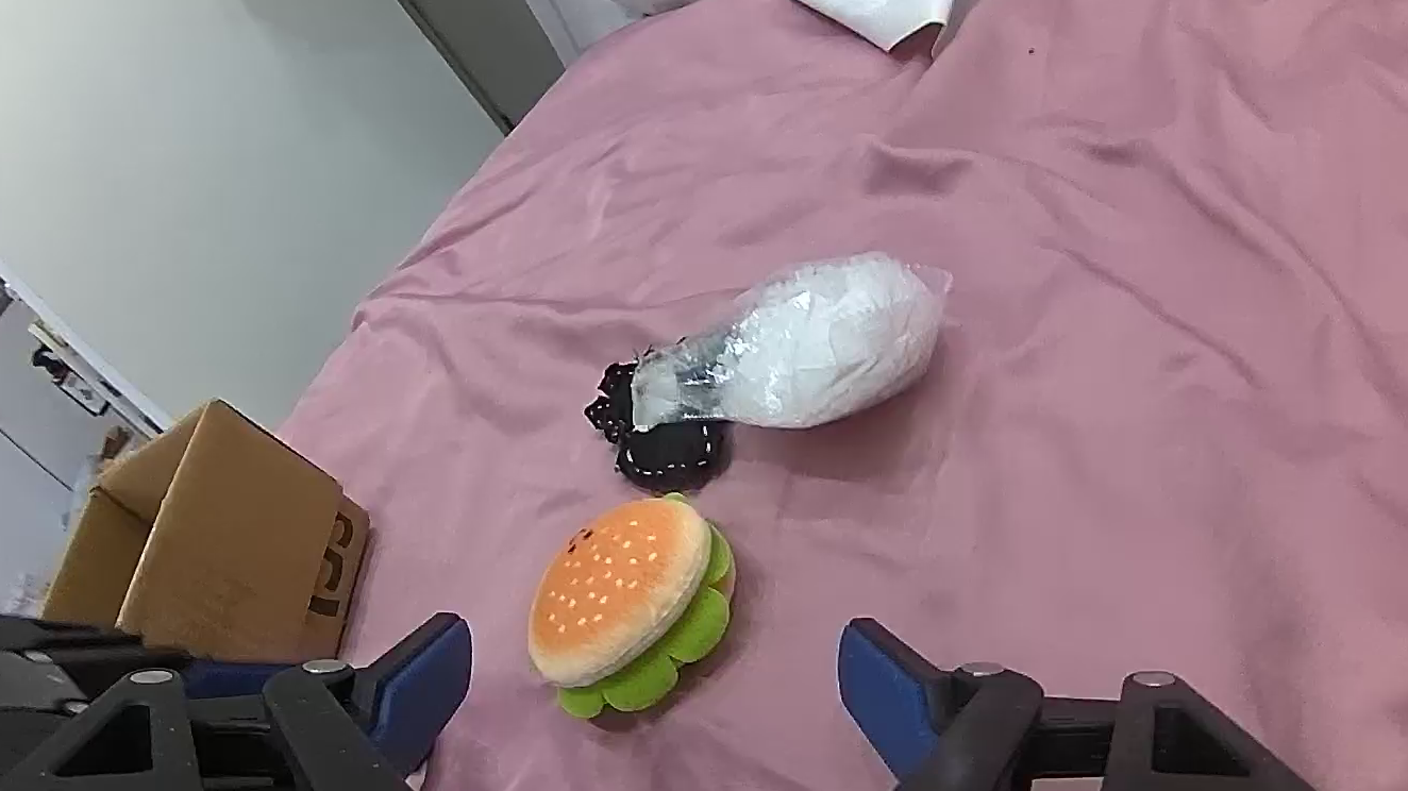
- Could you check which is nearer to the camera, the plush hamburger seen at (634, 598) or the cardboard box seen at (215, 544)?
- The plush hamburger.
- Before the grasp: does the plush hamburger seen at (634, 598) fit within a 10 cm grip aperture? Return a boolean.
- True
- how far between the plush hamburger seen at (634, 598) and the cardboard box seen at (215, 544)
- 184 mm.
